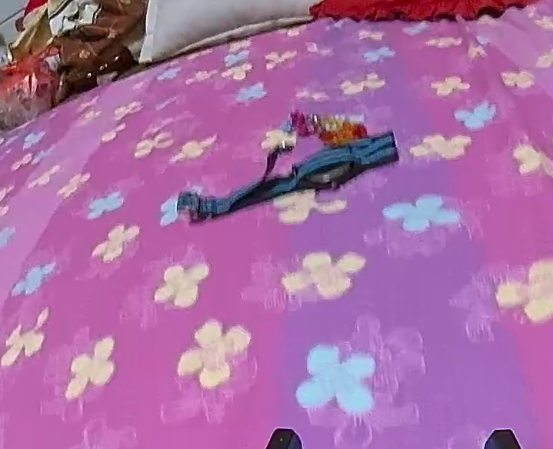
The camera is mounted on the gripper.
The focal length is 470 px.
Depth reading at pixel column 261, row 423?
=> roughly 7.8 inches
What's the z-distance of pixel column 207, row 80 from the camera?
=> roughly 24.1 inches
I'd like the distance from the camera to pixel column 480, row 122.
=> roughly 13.9 inches
